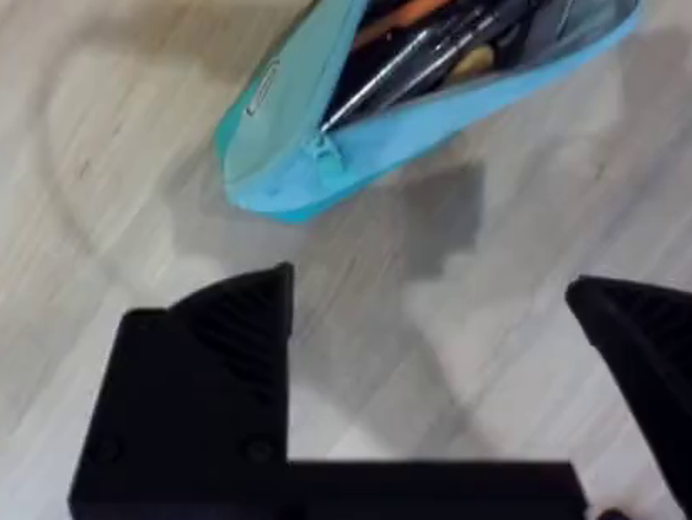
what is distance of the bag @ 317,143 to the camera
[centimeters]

approx. 28.1cm

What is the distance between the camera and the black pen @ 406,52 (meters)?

approx. 0.341m

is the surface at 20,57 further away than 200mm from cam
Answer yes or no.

yes

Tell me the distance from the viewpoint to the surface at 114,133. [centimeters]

approx. 35.4cm

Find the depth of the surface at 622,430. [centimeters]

approx. 44.9cm

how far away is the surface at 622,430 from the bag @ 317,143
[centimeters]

approx. 31.7cm

